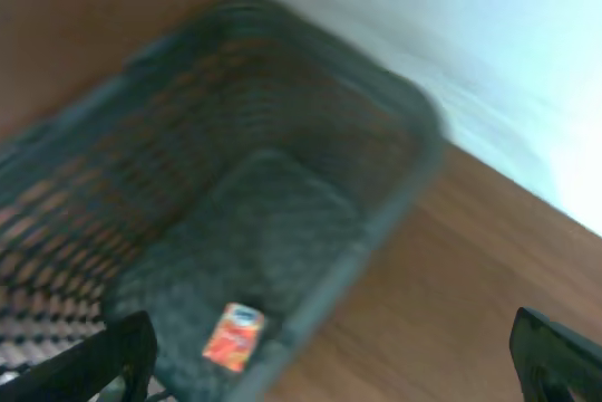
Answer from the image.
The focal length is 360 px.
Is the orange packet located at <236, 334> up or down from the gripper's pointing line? down
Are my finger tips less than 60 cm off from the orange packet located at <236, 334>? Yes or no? yes
